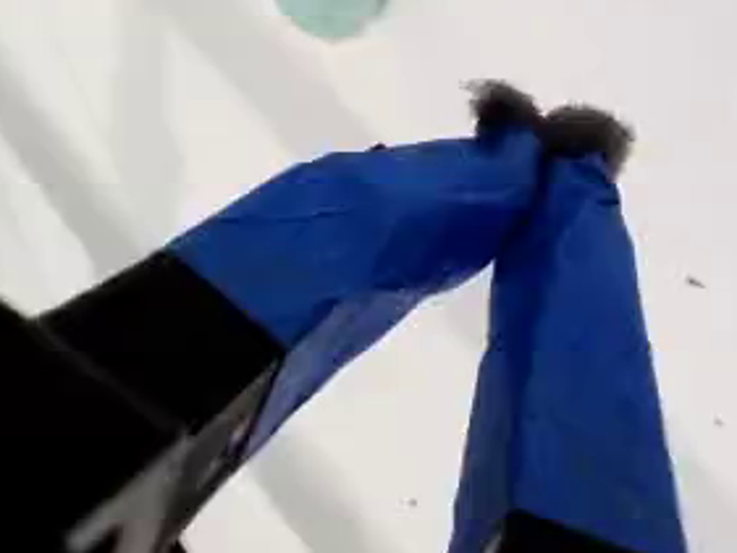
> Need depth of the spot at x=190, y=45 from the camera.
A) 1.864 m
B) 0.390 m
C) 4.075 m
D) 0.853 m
B)
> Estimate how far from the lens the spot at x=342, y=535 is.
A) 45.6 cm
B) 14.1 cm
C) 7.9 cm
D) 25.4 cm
A)
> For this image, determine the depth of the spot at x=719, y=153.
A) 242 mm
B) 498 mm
A)
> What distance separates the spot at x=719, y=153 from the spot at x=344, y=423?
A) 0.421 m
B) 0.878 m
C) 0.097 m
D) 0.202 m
D)
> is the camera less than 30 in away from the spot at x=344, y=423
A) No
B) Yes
B)
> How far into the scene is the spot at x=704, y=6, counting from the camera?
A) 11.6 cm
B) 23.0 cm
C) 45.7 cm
B)
